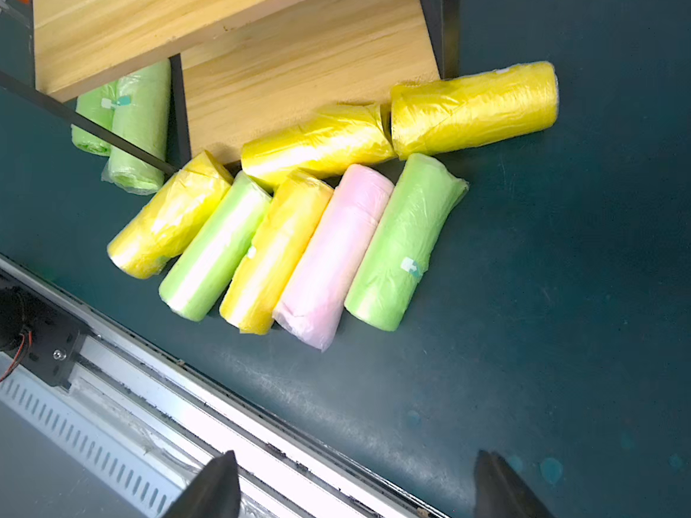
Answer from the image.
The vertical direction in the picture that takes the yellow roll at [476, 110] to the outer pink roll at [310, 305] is down.
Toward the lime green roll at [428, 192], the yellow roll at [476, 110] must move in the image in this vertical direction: down.
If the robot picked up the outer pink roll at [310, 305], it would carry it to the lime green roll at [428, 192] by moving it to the right in the frame.
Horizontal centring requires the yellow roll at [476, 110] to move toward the left.
